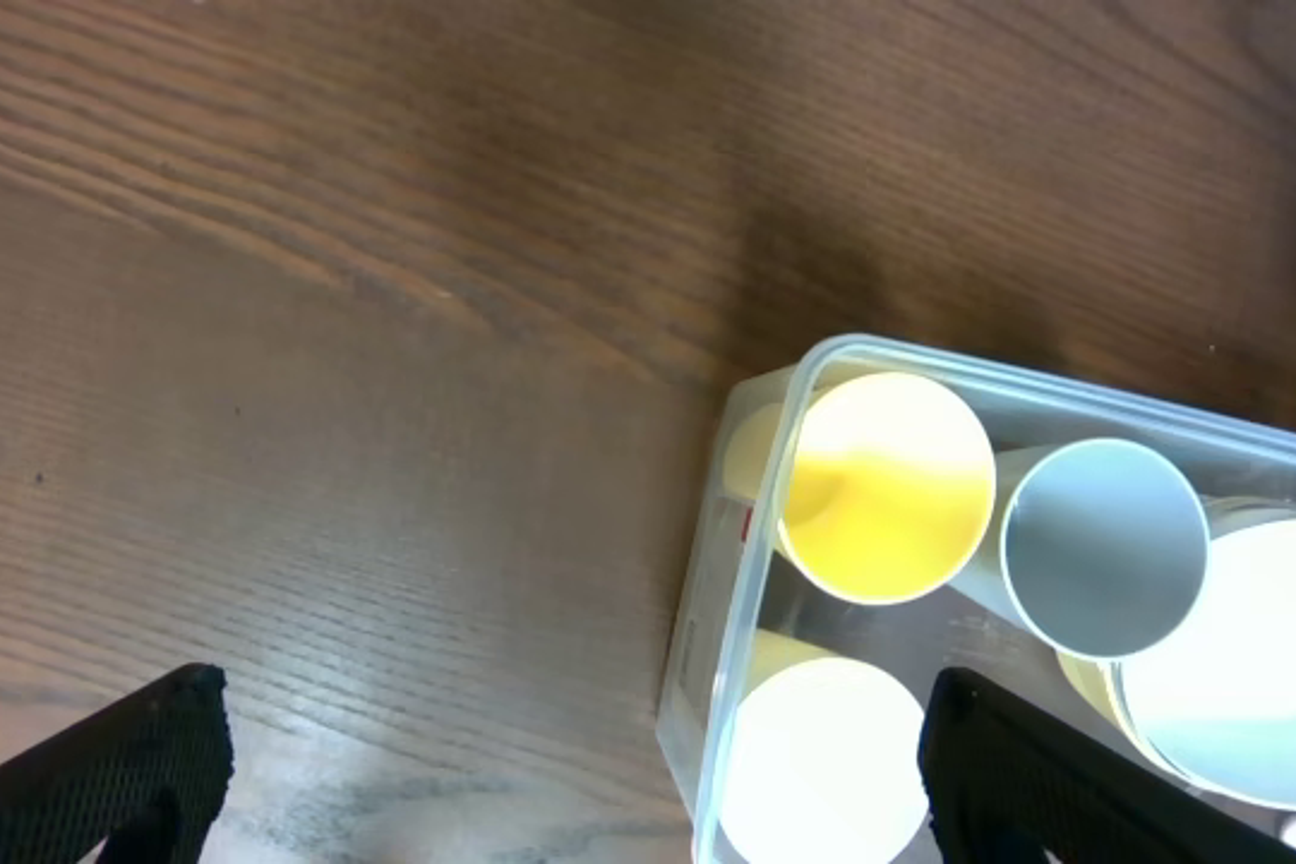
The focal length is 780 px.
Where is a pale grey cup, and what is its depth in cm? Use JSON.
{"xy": [1090, 562], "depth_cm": 29.5}
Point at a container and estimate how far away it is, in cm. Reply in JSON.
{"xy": [1244, 459], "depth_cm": 27.1}
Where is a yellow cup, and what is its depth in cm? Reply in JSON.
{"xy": [891, 478], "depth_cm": 30.2}
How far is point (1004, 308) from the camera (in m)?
0.354
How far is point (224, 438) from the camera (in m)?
0.310
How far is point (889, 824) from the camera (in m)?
0.255
